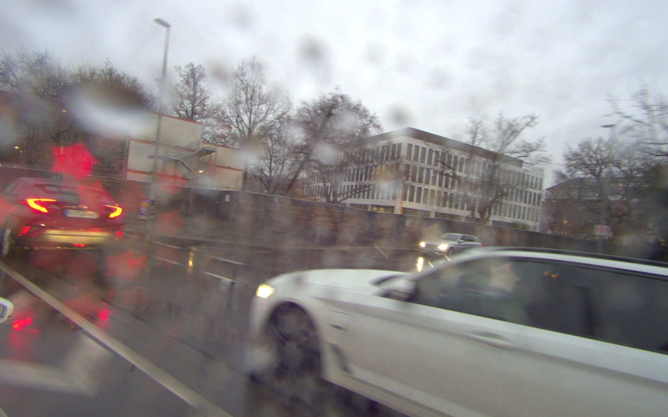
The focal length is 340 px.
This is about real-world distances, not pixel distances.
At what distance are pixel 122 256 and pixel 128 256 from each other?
0.09m

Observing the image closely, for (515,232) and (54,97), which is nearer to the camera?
(515,232)

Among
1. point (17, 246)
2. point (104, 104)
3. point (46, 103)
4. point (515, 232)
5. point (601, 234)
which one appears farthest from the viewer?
point (104, 104)

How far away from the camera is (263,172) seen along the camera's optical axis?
62156 millimetres

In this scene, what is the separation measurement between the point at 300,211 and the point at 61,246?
1532 cm

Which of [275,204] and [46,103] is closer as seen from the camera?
[275,204]

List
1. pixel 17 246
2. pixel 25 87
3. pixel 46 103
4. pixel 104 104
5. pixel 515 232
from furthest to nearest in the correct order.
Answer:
pixel 104 104 > pixel 46 103 > pixel 25 87 > pixel 515 232 > pixel 17 246

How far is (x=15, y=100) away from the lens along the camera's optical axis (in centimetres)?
3804

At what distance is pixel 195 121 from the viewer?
34.5 meters

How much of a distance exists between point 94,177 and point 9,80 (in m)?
27.0

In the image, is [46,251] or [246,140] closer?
[46,251]

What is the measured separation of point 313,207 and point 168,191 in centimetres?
1302

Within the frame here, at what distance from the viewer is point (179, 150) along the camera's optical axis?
33870 millimetres

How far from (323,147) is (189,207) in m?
12.6

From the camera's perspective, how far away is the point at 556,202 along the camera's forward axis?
47.1 m

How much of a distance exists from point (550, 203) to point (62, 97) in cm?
6228

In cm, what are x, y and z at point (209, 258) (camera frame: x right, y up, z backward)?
(-347, -108, -951)

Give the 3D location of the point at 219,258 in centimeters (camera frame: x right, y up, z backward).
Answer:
(-327, -109, -966)

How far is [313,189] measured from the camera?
23.0 metres

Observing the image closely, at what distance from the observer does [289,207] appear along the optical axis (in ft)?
68.4

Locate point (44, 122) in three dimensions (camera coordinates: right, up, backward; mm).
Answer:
(-34745, 10999, -41023)

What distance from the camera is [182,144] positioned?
34.0 m

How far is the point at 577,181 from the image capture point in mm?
52556
